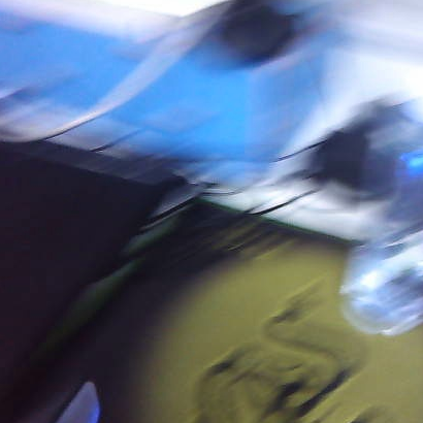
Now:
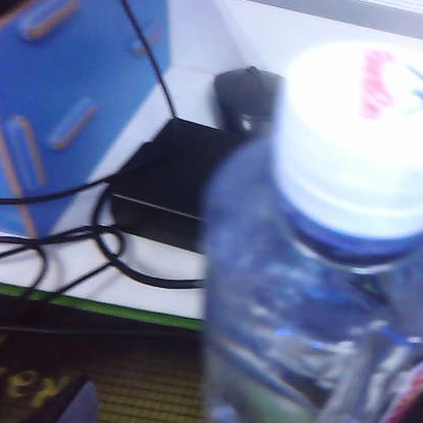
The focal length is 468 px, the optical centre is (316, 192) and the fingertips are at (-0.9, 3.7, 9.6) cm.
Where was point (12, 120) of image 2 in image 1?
[266, 109]
